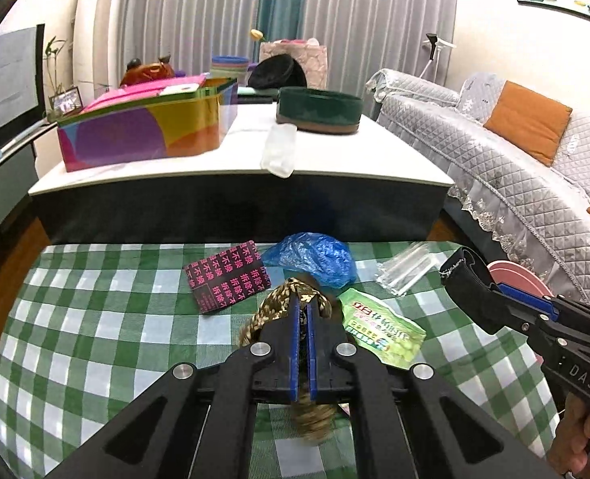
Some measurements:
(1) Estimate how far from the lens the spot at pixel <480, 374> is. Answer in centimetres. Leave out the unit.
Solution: 17.2
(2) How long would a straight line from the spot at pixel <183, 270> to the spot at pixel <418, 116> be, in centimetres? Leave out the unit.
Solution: 125.5
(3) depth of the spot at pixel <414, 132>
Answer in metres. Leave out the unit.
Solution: 1.084
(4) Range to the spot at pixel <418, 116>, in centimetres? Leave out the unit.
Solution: 102.9
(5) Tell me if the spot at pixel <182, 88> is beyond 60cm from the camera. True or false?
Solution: false
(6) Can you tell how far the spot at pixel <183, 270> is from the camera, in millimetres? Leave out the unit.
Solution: 257
